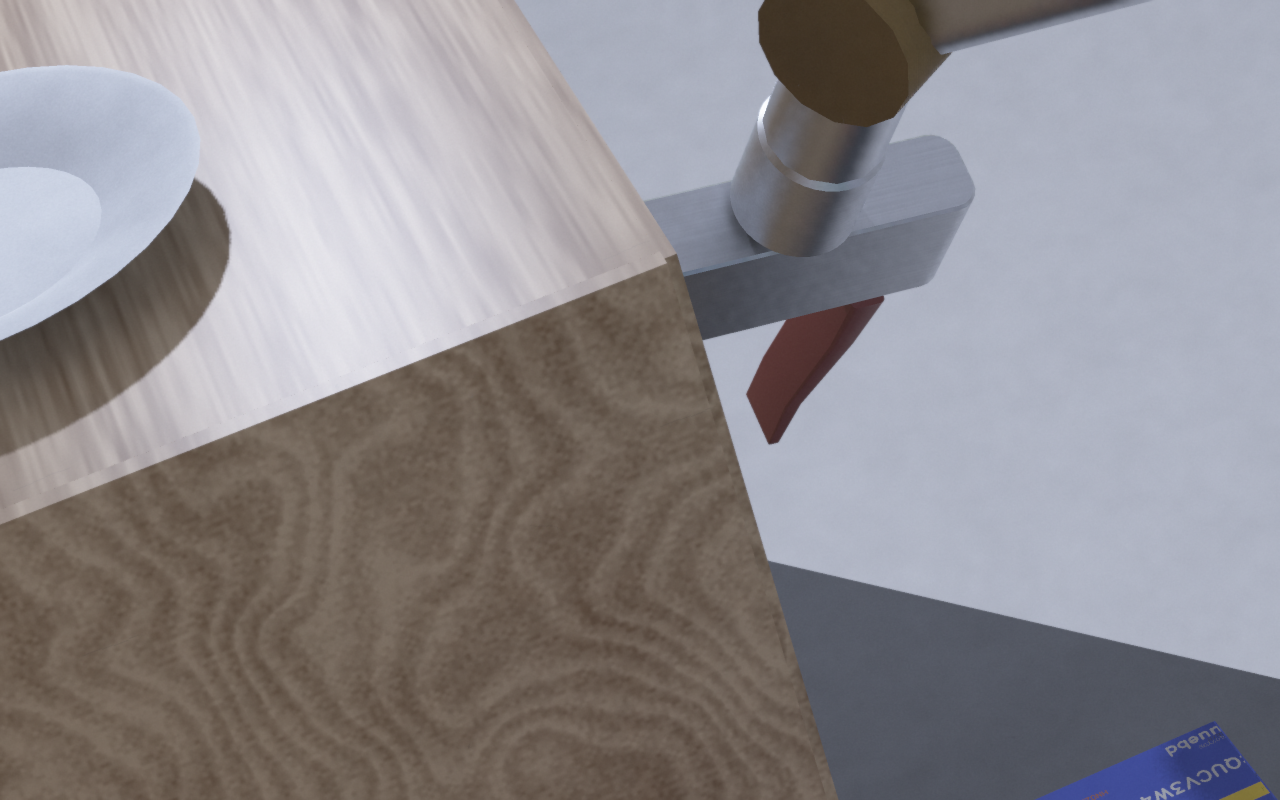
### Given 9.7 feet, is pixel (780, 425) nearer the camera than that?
Yes.

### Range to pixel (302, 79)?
3.5 feet.

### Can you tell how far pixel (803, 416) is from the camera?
9.5 feet.

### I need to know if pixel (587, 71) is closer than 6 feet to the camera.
No.

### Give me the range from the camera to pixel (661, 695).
3.4 feet.

